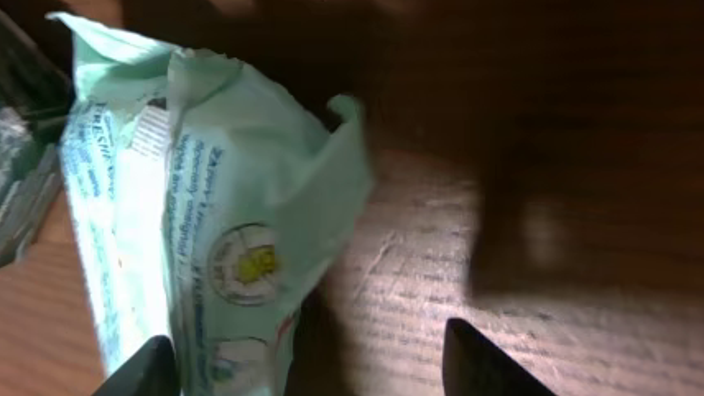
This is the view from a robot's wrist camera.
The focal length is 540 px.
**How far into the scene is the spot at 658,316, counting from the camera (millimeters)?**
98

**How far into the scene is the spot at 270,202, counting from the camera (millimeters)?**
81

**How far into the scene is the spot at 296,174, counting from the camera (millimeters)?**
83

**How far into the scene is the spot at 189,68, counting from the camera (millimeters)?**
84

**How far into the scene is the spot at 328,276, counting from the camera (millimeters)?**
118

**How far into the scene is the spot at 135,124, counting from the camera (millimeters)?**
87

